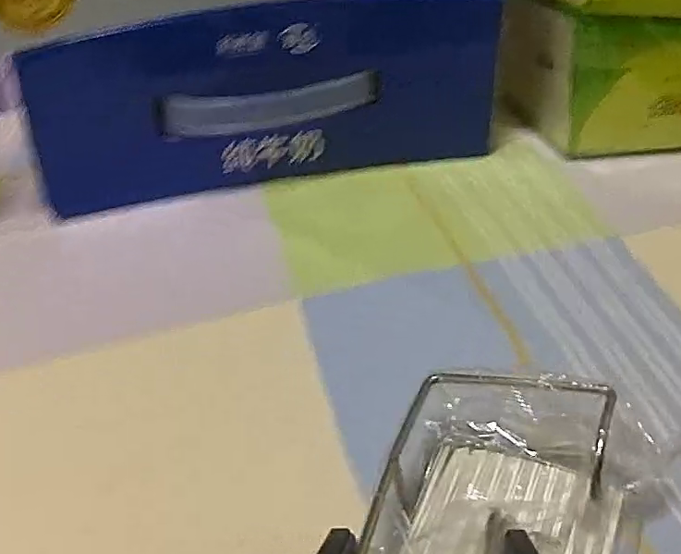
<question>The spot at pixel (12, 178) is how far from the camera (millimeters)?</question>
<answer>357 mm.</answer>
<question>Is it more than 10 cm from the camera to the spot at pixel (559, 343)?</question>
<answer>Yep.</answer>
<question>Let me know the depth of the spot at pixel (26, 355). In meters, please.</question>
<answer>0.242 m.</answer>
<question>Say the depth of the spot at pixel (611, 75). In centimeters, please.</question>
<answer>32.3 cm.</answer>
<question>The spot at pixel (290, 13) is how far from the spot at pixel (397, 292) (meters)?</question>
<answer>0.132 m.</answer>
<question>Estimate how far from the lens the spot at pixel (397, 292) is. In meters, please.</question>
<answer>0.261 m.</answer>
